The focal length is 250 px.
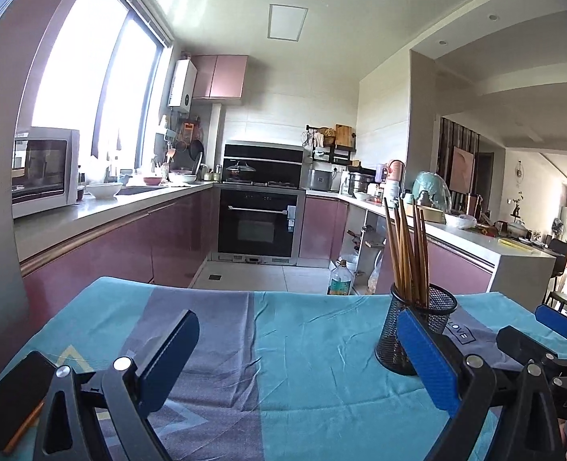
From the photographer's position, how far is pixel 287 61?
2.45 m

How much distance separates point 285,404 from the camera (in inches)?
8.45

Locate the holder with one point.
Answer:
(393,339)

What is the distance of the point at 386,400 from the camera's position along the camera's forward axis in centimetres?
21.7

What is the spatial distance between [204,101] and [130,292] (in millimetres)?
2892

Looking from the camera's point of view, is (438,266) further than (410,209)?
No

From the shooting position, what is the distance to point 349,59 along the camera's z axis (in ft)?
7.12

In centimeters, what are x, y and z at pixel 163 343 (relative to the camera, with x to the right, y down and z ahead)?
(-4.8, 4.4, 8.2)

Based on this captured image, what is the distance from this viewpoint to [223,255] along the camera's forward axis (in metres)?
2.60

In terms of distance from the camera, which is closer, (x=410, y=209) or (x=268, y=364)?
(x=268, y=364)

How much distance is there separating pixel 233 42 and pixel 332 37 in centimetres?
100.7

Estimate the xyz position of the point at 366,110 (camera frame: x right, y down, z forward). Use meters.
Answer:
(0.969, -1.438, 2.582)

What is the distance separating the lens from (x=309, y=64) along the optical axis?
2.48 meters

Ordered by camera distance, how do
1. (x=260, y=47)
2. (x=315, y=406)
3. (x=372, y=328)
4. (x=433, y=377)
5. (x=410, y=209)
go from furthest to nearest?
(x=260, y=47) → (x=410, y=209) → (x=372, y=328) → (x=315, y=406) → (x=433, y=377)

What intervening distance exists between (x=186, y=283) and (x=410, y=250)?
60.51 inches

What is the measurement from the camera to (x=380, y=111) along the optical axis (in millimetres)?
2234

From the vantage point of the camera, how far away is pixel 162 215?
1.05m

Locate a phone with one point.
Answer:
[12, 403]

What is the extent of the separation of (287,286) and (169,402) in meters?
1.96
